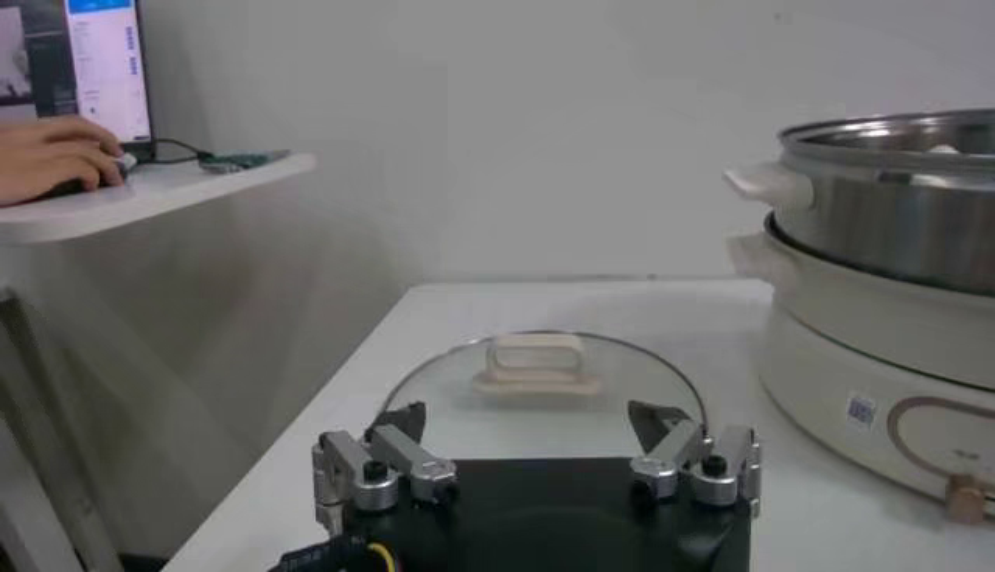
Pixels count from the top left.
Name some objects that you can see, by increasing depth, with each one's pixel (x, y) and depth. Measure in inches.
- stainless steel steamer pot: [905, 198]; 11.1 in
- white electric cooker: [894, 376]; 12.3 in
- glass pot lid: [529, 395]; 18.7 in
- computer monitor: [84, 58]; 28.4 in

